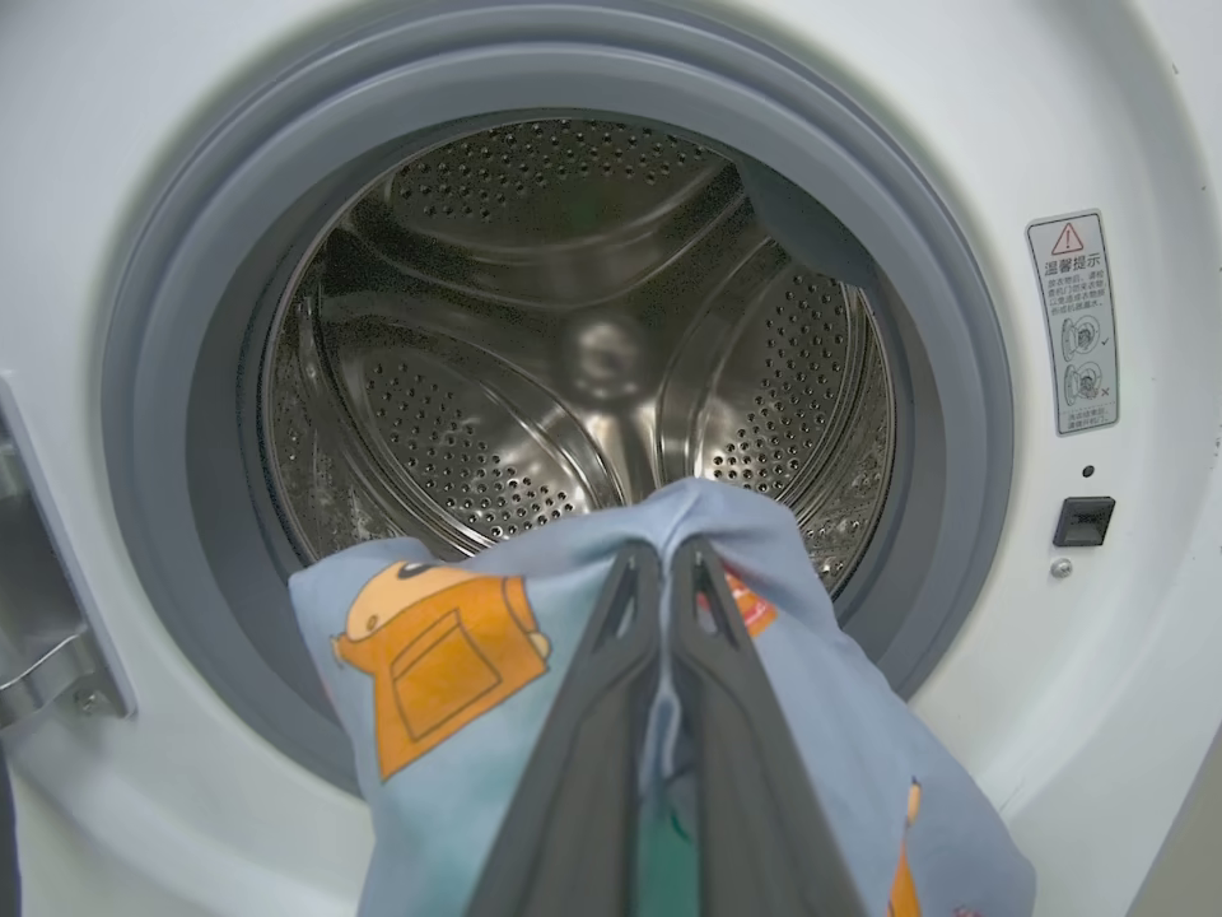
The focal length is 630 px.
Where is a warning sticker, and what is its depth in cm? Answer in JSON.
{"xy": [1066, 240], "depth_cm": 20.5}
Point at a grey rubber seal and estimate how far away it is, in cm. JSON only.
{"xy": [397, 71], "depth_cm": 16.6}
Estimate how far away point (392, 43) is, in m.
0.163
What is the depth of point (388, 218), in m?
0.458
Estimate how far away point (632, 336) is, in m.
0.507
